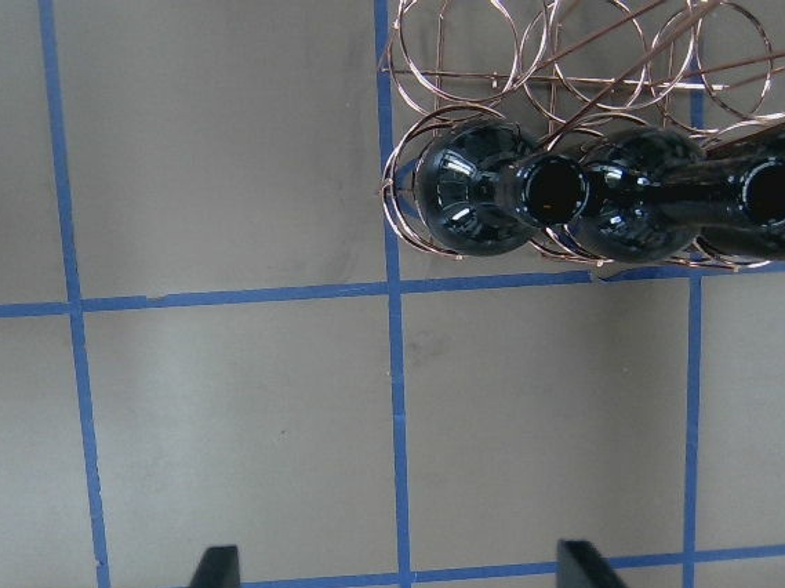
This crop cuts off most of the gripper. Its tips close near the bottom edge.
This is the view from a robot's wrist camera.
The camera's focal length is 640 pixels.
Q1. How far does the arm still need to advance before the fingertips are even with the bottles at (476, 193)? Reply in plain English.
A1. 0.164 m ahead.

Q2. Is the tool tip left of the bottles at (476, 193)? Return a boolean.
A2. True

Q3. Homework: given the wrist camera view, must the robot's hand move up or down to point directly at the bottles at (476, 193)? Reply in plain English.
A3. Move up in the image.

